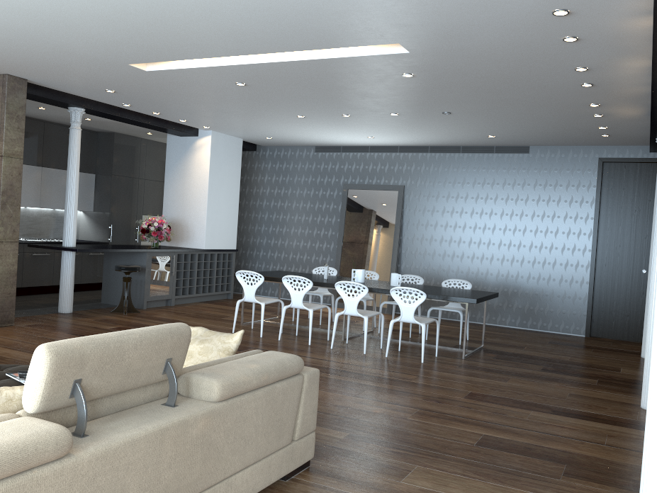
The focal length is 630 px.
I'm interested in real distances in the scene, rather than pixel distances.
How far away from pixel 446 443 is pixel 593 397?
7.60 ft

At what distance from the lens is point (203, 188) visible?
11.0 metres

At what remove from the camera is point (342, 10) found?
4506mm

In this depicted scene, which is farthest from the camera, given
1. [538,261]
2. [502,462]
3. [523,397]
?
[538,261]

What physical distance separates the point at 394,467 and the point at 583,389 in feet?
10.4

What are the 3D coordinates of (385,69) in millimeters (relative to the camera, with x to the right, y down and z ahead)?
(553, -1709, 6035)

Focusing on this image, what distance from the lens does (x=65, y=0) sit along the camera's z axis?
4.71 m

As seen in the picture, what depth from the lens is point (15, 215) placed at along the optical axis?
764 centimetres

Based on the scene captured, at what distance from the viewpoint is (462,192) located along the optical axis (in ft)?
35.1

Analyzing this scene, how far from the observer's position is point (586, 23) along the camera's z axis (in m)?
4.43

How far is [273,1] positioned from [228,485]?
3.21 m

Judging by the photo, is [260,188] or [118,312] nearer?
[118,312]

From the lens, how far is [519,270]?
10276mm

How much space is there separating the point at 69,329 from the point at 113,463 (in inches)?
233

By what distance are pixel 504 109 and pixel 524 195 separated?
3.05 metres

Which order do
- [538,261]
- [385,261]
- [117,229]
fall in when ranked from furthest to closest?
[117,229], [385,261], [538,261]

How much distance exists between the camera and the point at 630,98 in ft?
21.5

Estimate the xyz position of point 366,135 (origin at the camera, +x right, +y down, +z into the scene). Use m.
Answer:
(0.63, -1.82, 10.29)

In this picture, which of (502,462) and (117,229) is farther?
(117,229)

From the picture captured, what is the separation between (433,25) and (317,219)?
24.4 feet

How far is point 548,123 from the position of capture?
8.21m

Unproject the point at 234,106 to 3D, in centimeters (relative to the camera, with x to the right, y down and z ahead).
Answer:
(-127, -189, 852)

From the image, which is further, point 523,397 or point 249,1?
point 523,397
